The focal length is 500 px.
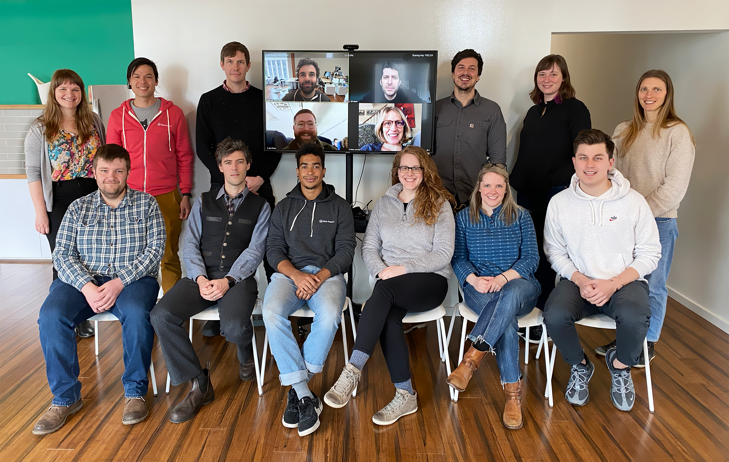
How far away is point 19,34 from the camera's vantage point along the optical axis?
200 inches

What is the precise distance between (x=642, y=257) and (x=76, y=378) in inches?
113

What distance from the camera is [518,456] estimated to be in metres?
2.11

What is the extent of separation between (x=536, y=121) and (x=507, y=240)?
1030 mm

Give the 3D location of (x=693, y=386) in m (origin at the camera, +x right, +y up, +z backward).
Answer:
(1.80, -0.85, -2.71)

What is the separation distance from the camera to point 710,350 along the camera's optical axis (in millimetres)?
3174

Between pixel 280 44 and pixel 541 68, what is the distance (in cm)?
180

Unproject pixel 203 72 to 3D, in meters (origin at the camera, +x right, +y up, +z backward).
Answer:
(-1.18, 1.16, -3.63)

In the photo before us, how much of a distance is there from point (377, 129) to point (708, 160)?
246cm

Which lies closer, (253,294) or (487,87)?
(253,294)

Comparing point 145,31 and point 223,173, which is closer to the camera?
point 223,173

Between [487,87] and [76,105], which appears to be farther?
[487,87]

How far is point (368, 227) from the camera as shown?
2.84 meters

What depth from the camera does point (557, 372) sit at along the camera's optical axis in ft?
9.36

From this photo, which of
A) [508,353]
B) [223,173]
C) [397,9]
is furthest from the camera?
[397,9]

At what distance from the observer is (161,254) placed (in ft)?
8.73

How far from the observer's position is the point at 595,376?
9.29 feet

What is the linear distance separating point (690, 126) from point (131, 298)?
4060 millimetres

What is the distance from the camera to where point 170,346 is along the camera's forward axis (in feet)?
7.83

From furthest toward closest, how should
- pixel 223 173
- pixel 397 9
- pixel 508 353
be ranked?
pixel 397 9 > pixel 223 173 > pixel 508 353

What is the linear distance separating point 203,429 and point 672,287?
12.7 ft

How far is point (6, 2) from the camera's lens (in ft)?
16.5

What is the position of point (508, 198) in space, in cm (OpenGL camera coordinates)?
(78, 17, -267)
